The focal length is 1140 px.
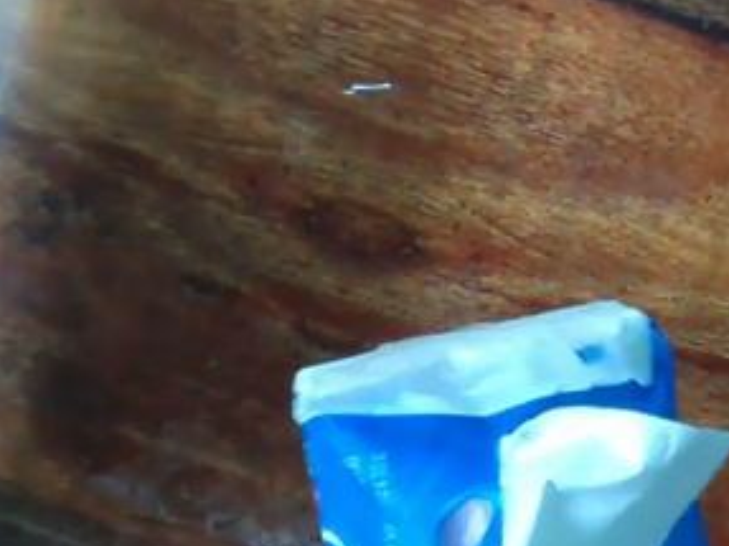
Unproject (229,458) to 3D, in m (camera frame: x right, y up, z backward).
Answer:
(-0.069, -0.095, -0.601)

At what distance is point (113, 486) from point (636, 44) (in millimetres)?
348

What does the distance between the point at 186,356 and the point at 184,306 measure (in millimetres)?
26

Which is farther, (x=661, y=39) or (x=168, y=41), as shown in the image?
(x=168, y=41)

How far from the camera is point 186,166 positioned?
0.592 m

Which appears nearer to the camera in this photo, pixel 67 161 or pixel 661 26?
pixel 661 26

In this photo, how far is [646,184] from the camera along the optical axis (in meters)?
0.540

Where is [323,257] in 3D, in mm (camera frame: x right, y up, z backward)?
(-20, 8, -580)

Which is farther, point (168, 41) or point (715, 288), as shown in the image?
point (168, 41)

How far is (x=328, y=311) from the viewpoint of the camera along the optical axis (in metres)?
0.582

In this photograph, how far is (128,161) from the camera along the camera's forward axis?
0.599 metres

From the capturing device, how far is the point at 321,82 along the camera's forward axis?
0.573 meters

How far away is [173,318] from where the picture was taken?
1.972 ft

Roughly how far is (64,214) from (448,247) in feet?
0.646

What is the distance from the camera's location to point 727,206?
0.531 meters

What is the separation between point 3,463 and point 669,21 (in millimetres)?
408

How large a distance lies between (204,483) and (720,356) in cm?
27.1

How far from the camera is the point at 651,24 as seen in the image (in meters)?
0.534

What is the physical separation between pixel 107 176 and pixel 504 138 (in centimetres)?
20.1

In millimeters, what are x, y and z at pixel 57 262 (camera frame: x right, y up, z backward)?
(-155, 5, -612)

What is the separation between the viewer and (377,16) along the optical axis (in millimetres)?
564
